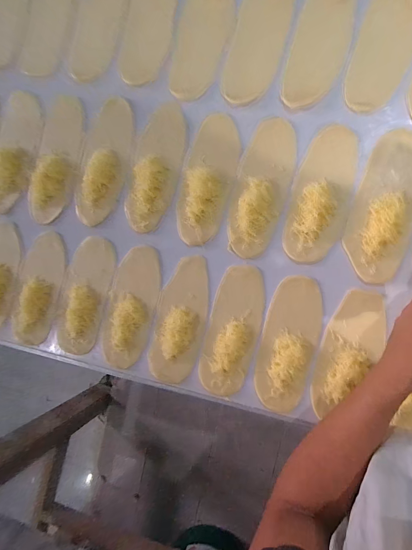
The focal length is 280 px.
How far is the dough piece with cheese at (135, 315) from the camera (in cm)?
50.7
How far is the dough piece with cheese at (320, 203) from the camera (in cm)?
44.1
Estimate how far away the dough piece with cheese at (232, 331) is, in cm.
47.4
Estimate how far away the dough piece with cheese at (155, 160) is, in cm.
48.9
